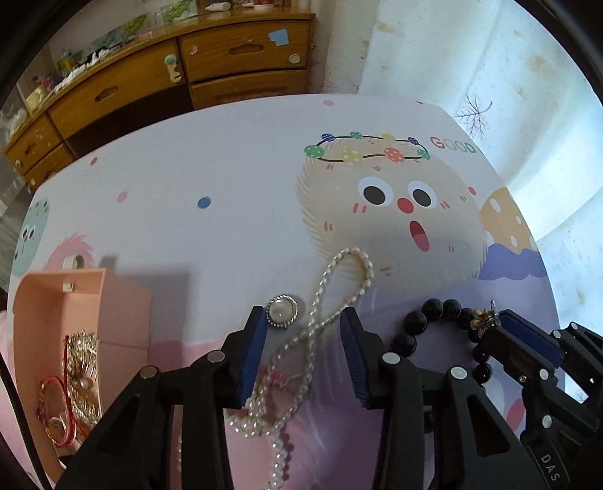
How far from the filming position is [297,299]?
0.439ft

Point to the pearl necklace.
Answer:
[320,298]

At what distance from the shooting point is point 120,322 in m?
0.091

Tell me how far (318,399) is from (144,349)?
107mm

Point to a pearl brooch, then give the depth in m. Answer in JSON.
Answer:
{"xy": [282, 310], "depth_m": 0.130}

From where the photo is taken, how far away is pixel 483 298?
138mm

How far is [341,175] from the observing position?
17.4 cm

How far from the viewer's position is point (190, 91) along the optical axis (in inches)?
18.64

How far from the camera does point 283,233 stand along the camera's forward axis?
5.93 inches

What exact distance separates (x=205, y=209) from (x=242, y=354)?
11.3 cm

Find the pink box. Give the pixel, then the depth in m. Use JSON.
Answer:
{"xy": [113, 302], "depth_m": 0.087}

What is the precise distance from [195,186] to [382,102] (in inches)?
9.62

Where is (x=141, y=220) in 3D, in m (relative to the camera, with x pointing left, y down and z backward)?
(0.124, -0.027, -0.150)

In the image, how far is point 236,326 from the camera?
0.411 feet

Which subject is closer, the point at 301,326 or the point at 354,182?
the point at 301,326

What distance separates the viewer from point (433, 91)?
0.848 feet

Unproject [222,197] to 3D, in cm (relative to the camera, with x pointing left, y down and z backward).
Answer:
(5.7, -4.2, -16.0)

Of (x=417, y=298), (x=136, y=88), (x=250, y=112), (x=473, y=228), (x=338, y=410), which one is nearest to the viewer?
(x=338, y=410)

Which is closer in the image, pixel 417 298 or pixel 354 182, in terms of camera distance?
pixel 417 298

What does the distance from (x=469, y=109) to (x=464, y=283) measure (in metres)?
0.261
